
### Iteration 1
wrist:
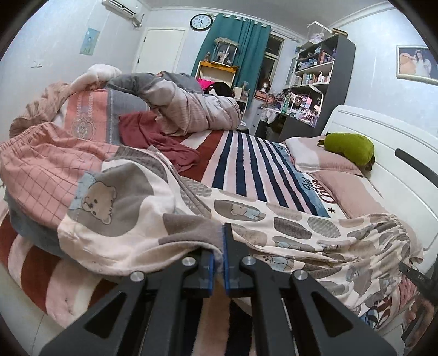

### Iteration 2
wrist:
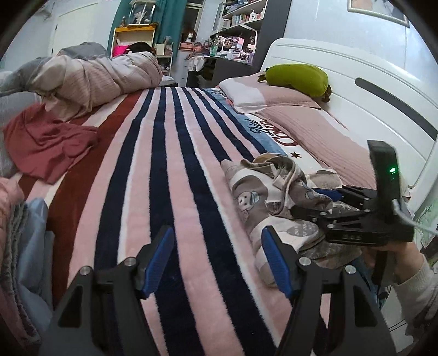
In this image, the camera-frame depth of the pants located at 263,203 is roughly 0.214 meters.
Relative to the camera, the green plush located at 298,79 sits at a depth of 0.661 meters.
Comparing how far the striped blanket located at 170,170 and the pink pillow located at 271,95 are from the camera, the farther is the pink pillow.
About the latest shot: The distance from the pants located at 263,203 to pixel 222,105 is 0.671 meters.
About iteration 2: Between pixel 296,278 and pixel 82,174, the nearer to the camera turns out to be pixel 296,278.
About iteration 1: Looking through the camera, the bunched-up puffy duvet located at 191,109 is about 0.745 meters away.
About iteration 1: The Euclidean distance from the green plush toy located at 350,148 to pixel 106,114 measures 1.206 meters.
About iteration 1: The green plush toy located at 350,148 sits 0.756 meters from the camera.
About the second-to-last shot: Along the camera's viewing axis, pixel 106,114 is 0.427 meters out.
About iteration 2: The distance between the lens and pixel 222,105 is 0.748 meters.
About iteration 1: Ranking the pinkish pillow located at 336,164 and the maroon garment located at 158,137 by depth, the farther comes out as the pinkish pillow.
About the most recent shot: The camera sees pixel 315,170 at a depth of 0.416 meters.
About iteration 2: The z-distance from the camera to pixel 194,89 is 1.008 meters.
